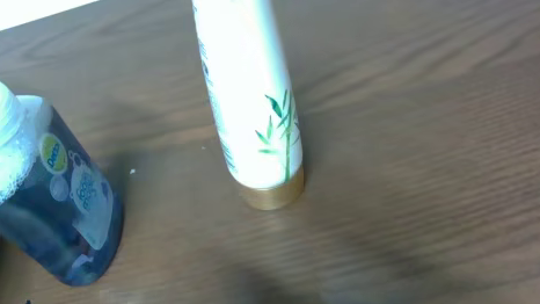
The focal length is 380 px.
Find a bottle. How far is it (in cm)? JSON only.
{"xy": [245, 70], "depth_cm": 17.2}
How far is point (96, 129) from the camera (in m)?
0.350
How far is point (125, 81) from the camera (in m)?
0.387
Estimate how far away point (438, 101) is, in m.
0.277
